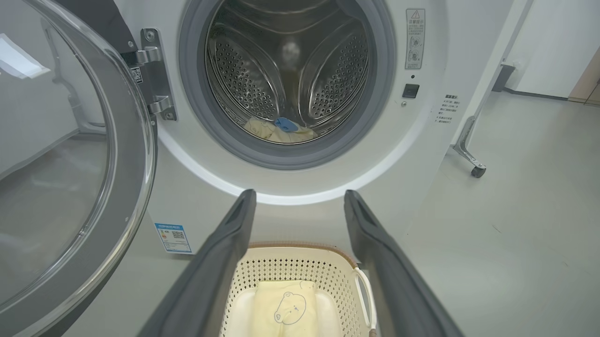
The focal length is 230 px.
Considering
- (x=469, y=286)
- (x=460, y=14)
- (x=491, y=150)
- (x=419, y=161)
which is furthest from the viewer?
(x=491, y=150)

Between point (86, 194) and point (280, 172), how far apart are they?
292mm

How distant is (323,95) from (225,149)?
205mm

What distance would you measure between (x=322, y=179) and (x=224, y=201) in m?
0.21

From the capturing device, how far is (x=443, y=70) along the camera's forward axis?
0.33 m

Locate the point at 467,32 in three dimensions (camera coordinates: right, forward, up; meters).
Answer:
(0.230, 0.301, 0.179)

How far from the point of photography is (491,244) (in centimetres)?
71.3

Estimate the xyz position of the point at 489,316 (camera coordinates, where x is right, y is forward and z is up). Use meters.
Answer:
(0.457, 0.522, -0.368)

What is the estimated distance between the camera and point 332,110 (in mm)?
407

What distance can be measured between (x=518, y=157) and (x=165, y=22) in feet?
5.61

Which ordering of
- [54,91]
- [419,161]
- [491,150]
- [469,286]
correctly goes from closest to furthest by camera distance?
[54,91], [419,161], [469,286], [491,150]

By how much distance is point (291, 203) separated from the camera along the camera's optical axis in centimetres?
48.0

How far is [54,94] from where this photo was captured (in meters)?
0.20

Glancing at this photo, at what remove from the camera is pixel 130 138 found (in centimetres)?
25.9

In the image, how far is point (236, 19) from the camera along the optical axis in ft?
1.10

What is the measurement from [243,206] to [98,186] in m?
0.28

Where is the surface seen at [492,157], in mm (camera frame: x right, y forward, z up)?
(1066, 1223, 30)

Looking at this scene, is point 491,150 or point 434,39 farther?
point 491,150

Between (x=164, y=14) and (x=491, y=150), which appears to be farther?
(x=491, y=150)

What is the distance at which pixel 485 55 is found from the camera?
315mm

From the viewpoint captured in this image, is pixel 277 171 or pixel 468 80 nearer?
pixel 468 80

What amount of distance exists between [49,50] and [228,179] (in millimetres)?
319

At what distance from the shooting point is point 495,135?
1497 mm
